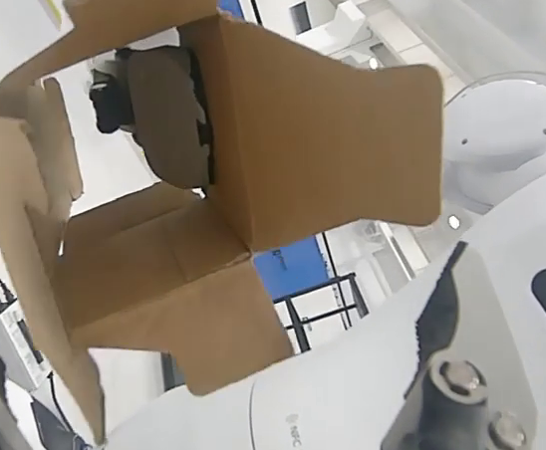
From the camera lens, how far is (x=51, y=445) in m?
0.797

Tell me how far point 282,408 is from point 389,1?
20.995 ft

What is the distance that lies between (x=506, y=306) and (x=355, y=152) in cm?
29.9

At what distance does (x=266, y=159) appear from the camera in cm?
14.2

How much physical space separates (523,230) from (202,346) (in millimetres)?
316

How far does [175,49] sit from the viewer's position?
17.3 cm

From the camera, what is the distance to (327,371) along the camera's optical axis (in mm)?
443

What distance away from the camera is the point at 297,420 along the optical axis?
1.379ft

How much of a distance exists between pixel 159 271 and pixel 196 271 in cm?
1.4

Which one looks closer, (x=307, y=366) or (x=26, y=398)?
(x=307, y=366)

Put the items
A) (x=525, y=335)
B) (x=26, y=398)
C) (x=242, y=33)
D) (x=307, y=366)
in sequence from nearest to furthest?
(x=242, y=33) → (x=525, y=335) → (x=307, y=366) → (x=26, y=398)

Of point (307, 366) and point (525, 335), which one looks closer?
point (525, 335)

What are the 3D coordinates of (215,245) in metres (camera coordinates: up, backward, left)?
(-0.007, -0.172, 0.021)

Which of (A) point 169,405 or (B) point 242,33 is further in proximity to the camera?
(A) point 169,405

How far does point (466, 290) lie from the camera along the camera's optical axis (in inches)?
4.28

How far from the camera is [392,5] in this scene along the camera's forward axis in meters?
5.949

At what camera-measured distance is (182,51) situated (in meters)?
0.172

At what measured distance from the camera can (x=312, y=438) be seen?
40.5cm

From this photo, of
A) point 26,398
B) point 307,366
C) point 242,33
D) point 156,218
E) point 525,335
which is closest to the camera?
point 242,33

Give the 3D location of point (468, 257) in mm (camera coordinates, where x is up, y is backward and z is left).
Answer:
(-8, -118, -45)

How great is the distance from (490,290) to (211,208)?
0.116 meters

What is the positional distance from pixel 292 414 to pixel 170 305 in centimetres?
31.4

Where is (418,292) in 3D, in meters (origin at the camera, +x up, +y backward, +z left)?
(-0.059, -0.437, -0.127)
